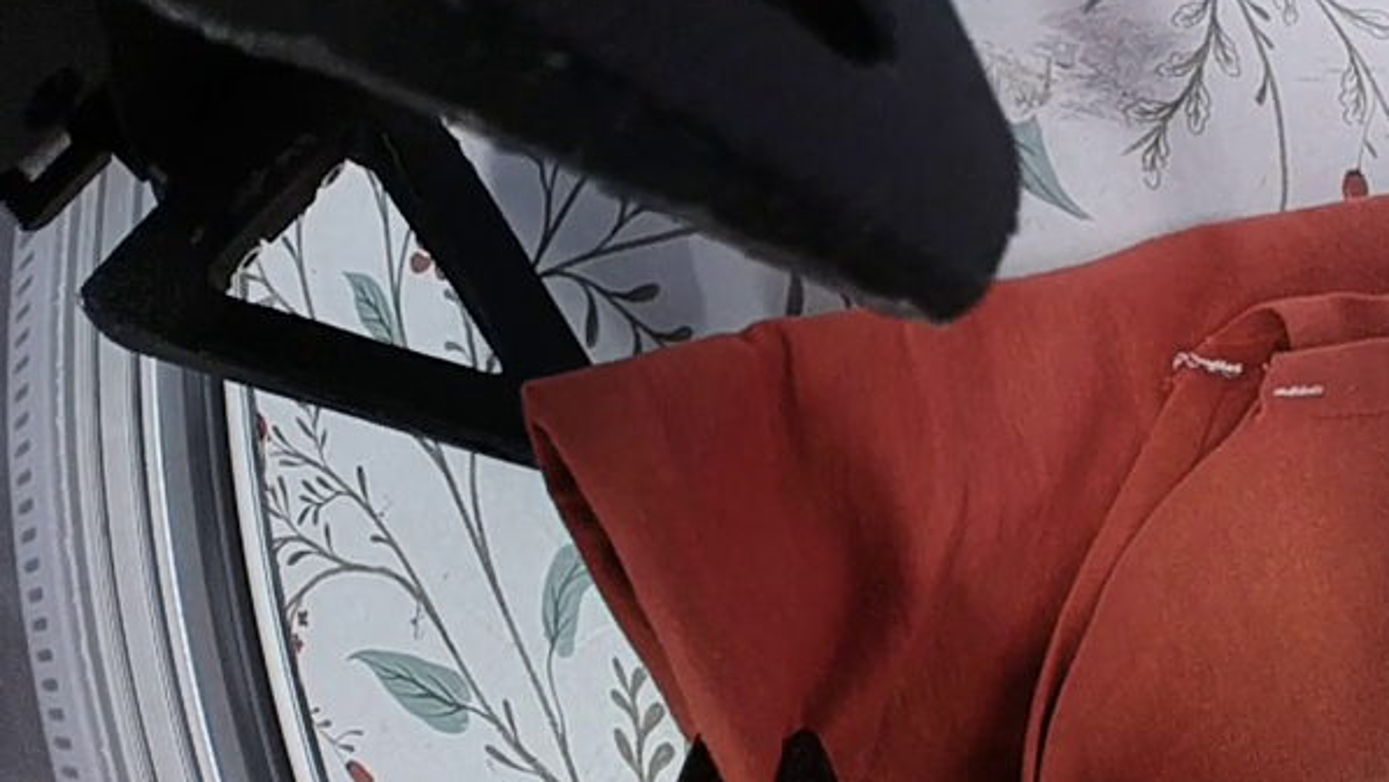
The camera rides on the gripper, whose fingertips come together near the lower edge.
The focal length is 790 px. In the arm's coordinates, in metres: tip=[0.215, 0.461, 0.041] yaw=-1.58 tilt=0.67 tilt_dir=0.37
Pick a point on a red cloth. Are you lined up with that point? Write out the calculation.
Red cloth: at (1113, 617)
Where the gripper would land if lowered vertically: (812, 700)
Error right in the image ≈ 0.048 m
Error up in the image ≈ 0.014 m
Image right, in the arm's axes = (cos(yaw), sin(yaw)) = (cos(-1.58), sin(-1.58)) = (-0.009, -1.000)
Image up, in the arm's axes = (-sin(yaw), cos(yaw)) = (1.000, -0.009)
Move = error right · image right + error up · image up = 0.048 · (-0.009, -1.000) + 0.014 · (1.000, -0.009) = (0.014, -0.048) m
Target = tip + move = (0.215, 0.461) + (0.014, -0.048) = (0.229, 0.413) m
Length of the move = √(0.014² + (-0.048)²) = 0.050 m
Lined up (within 0.02 m)? 0.050 ≥ 0.02, so no
